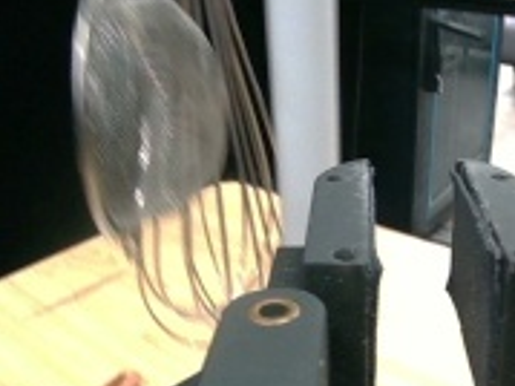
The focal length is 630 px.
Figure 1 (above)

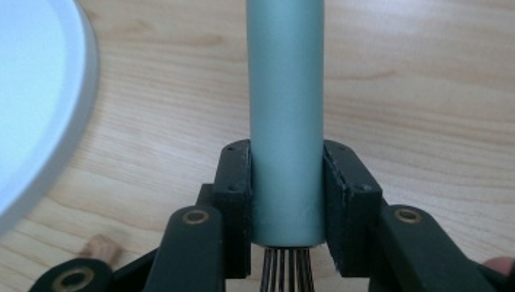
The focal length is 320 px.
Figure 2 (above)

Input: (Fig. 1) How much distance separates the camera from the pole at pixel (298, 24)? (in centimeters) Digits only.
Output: 16.6
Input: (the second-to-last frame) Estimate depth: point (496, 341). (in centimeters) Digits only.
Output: 7.7
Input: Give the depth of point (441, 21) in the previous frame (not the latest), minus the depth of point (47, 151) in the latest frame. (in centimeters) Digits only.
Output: 131.9
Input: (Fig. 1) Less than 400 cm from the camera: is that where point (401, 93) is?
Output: yep
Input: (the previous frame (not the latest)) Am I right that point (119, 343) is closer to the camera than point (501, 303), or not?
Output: nope
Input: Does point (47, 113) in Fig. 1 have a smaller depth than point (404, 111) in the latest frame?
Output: nope
